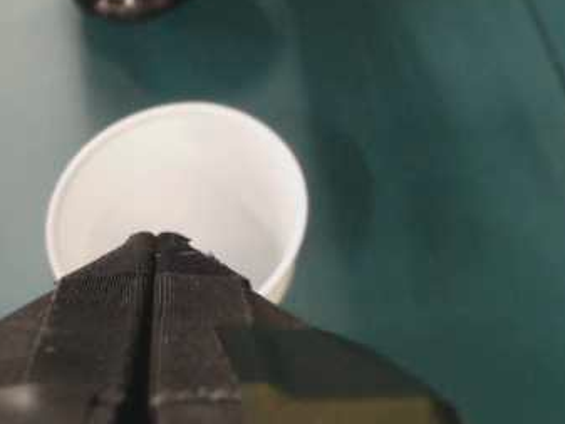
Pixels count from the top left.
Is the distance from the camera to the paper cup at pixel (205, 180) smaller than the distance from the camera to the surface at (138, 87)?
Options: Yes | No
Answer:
Yes
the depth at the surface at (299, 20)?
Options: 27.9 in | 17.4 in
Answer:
17.4 in
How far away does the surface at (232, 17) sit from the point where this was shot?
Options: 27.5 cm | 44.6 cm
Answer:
44.6 cm
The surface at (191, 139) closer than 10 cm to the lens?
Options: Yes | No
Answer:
No
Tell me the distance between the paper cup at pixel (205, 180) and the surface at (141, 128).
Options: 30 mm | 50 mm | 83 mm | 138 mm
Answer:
30 mm
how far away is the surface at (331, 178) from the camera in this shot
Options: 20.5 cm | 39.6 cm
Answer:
39.6 cm
